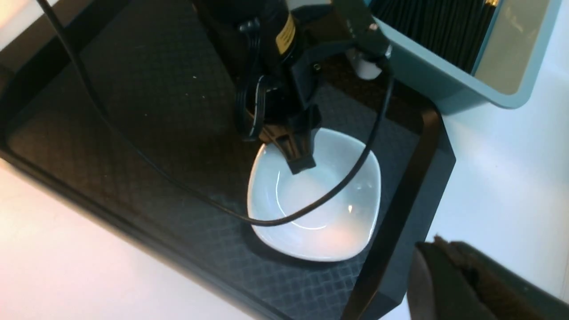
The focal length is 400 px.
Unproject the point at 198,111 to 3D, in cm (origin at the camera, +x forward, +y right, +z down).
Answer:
(42.5, -10.0, -5.9)

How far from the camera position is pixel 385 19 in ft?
1.727

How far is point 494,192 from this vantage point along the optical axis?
0.487 meters

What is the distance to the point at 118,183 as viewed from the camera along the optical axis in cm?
38.4

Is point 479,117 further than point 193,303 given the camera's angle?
Yes

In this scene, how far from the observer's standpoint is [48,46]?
385 mm

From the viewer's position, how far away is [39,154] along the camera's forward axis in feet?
1.230

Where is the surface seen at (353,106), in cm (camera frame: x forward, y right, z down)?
(47.8, 7.2, -7.3)

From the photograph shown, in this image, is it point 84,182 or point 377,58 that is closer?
point 377,58

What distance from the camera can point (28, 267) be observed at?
13.54 inches

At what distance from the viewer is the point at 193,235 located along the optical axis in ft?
1.253

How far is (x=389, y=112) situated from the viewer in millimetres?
486

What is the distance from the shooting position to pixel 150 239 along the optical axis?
0.371 metres

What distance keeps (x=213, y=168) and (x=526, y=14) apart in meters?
0.433

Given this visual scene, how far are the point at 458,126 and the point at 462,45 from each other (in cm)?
11.6

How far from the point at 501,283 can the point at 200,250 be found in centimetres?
32.4

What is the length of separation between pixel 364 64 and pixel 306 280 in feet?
0.698

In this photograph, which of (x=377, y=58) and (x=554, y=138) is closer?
(x=377, y=58)

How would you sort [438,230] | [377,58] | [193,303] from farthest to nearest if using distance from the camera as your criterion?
[438,230] → [193,303] → [377,58]

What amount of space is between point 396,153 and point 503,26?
0.813 feet

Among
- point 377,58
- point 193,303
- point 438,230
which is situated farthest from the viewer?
point 438,230

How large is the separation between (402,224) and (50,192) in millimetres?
337

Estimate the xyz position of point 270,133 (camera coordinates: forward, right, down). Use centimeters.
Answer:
(34.5, -1.9, -2.9)
